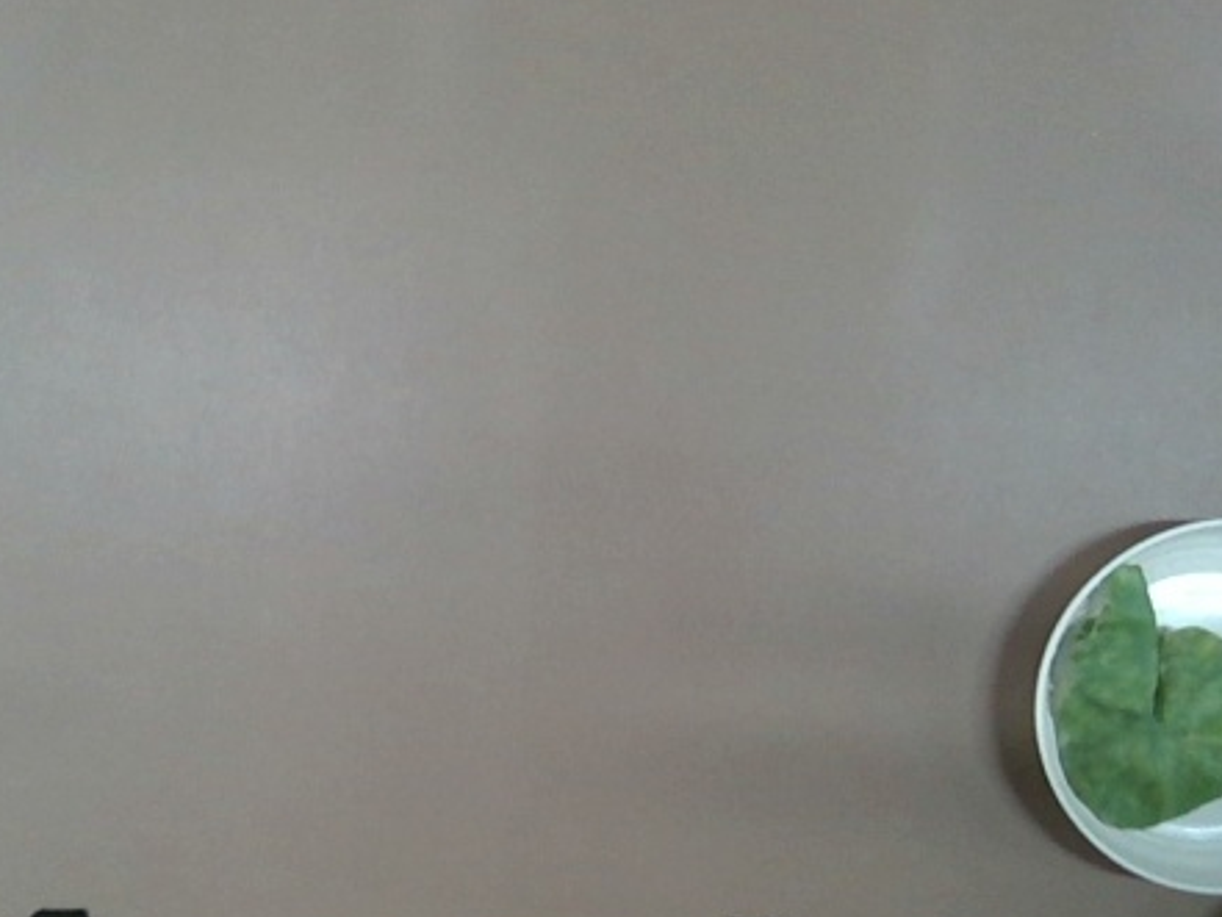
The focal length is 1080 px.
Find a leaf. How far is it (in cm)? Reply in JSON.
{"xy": [1154, 713], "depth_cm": 56.2}
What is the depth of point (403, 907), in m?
0.61
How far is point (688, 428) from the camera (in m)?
0.58
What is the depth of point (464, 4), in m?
0.58
